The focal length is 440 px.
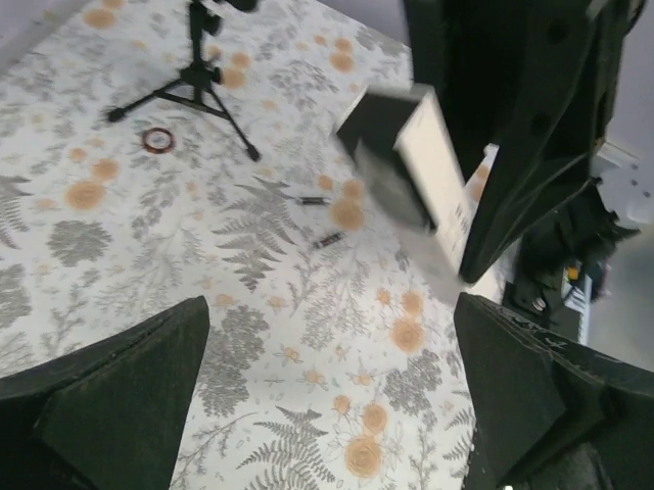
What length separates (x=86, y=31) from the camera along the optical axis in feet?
2.022

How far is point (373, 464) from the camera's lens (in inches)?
18.02

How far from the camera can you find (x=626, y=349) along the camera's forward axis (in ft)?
1.948

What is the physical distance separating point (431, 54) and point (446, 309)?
1.374 ft

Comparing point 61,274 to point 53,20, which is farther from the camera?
point 53,20

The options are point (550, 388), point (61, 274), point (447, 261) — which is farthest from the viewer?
point (61, 274)

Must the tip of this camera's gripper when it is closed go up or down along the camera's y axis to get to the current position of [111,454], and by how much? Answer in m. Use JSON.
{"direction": "down", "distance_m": 0.021}

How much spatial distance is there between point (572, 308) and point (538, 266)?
0.076m

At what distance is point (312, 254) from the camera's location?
0.547 m

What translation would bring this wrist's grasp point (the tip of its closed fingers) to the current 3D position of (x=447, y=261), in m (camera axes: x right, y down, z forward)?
(0.051, -0.013, 0.043)

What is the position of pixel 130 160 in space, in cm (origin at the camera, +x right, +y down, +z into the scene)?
(-24.1, -10.3, 54.5)

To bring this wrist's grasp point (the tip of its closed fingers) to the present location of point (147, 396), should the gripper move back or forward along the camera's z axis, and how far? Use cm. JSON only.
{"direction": "back", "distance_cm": 4.7}

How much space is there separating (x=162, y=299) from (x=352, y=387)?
0.753 feet

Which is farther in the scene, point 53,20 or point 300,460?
point 53,20

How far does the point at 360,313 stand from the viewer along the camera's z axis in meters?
0.528

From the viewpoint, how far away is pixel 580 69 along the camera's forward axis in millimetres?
162

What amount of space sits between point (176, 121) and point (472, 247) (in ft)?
1.634

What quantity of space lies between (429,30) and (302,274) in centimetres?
38.1

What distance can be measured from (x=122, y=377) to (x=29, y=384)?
18 millimetres

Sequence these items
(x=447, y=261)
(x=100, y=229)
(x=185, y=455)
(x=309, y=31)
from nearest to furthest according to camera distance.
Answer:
(x=447, y=261) → (x=185, y=455) → (x=100, y=229) → (x=309, y=31)

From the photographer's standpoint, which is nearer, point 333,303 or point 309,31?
point 333,303

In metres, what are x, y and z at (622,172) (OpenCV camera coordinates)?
(0.325, -0.080, 0.470)

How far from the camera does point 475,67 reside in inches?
7.88

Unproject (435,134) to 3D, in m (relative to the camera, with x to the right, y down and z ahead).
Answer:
(0.037, -0.038, 0.149)

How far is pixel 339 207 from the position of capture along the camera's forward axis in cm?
58.6

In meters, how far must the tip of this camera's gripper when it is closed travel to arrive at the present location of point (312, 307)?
0.373

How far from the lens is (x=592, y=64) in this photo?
6.22 inches
